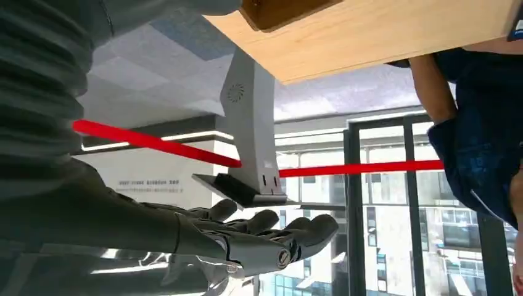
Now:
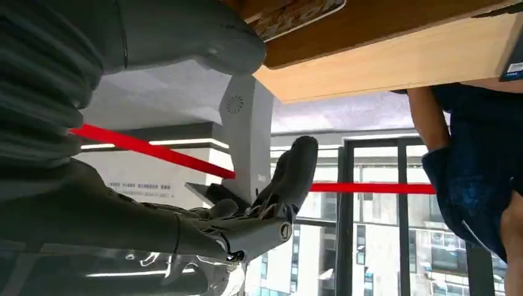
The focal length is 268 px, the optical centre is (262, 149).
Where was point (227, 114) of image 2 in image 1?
[229, 103]
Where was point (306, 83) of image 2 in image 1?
[304, 60]
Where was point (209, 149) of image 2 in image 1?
[214, 141]
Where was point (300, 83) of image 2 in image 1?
[298, 60]
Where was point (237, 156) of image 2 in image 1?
[242, 145]
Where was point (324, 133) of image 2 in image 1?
[328, 117]
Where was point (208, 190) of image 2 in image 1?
[216, 180]
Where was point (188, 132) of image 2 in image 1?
[192, 126]
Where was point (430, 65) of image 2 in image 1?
[432, 28]
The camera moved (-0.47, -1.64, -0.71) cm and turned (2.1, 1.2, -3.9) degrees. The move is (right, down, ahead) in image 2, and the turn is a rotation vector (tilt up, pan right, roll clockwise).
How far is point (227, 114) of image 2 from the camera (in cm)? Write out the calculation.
Same point in image 1: (229, 103)
Lens distortion: small
Corrected for the turn = (229, 103) rotated by (-2.1, -1.2, 3.9) degrees = (226, 111)
Shift in y = 111 − 114 = -3 px, too small to triangulate
Estimated depth ≈ 125.0 cm
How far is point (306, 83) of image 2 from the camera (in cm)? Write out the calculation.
Same point in image 1: (304, 60)
Lens distortion: small
Corrected for the turn = (304, 60) rotated by (-2.1, -1.2, 3.9) degrees = (303, 74)
Shift in y = 74 − 83 = -9 px, too small to triangulate
Estimated depth ≈ 49.3 cm
